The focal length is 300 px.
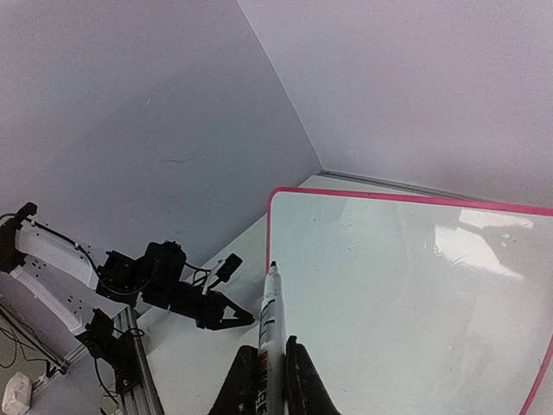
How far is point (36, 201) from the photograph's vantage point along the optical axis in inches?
23.18

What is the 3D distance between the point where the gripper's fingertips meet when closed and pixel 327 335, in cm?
25.5

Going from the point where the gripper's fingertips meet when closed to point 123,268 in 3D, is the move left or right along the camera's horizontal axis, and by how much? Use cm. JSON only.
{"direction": "left", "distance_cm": 25.7}

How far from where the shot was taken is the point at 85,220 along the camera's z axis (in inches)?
26.18

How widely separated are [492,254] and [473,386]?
0.402 ft

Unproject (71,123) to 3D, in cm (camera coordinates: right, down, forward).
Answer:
(-49.2, -21.2, 60.3)

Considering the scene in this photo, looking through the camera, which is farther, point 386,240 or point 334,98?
point 334,98

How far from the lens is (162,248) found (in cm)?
48.3

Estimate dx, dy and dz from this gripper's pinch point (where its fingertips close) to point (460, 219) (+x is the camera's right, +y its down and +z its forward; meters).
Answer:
(0.150, -0.043, 0.110)

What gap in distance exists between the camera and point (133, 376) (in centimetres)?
53.6

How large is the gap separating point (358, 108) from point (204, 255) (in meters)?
0.586

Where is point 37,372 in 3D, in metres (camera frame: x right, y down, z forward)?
(-0.742, 0.521, 0.645)

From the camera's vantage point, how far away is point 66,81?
571mm

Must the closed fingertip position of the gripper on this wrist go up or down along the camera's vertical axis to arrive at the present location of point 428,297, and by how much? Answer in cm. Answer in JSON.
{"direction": "down", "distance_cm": 2.7}

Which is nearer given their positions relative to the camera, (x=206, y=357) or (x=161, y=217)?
(x=206, y=357)

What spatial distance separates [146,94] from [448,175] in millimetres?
759

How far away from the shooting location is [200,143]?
0.786 m

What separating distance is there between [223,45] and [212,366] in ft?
2.647

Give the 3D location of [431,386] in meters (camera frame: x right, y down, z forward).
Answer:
(0.154, 0.169, 0.220)

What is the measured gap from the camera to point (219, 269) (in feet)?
1.748

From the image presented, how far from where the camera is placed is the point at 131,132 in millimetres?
688

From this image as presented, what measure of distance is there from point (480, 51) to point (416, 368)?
469 millimetres

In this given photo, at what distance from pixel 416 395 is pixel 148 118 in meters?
0.780

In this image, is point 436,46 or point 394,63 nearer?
point 436,46

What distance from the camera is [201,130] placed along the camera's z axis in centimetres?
78.1

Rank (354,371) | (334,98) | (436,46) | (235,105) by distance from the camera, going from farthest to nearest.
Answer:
(235,105)
(334,98)
(436,46)
(354,371)

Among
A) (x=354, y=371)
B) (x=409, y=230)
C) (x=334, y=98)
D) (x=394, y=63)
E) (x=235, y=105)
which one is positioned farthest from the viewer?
(x=235, y=105)
